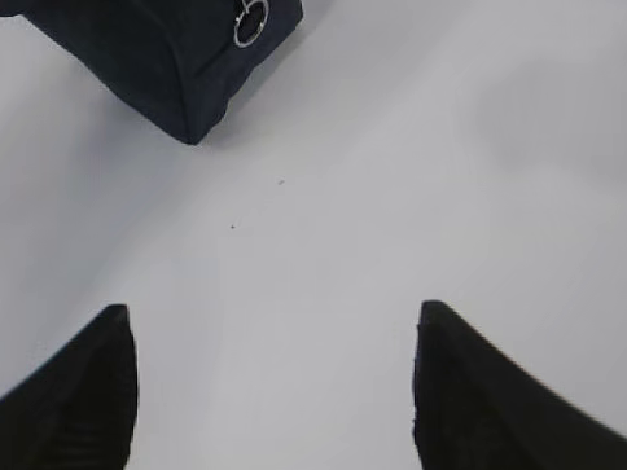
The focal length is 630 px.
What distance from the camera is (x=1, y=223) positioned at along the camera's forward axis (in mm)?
411

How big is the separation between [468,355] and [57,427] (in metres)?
0.059

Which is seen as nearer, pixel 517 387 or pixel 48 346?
pixel 517 387

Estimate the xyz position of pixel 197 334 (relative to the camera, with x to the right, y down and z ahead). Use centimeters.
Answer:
(-7.2, 6.2, 39.4)

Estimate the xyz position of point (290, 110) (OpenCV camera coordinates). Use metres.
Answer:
(-0.015, -0.084, 0.427)

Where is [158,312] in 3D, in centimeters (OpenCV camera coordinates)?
(-9.7, 4.9, 39.7)

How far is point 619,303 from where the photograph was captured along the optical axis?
1.284 ft

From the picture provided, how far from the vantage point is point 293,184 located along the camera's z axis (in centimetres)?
41.5

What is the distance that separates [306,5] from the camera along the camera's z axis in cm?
44.6

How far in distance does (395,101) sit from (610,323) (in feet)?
0.618

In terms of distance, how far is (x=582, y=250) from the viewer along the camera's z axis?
15.72 inches

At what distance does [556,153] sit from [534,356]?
130 mm

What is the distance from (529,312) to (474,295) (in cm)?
3.2

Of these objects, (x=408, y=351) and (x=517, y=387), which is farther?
(x=408, y=351)

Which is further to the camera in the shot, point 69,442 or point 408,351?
point 408,351

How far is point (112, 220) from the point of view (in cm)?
41.1

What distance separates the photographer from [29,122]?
42.9 centimetres

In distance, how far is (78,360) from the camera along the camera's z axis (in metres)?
0.093

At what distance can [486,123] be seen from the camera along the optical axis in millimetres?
421

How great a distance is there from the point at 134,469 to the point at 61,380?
31.9 centimetres

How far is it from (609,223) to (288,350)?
0.212 meters
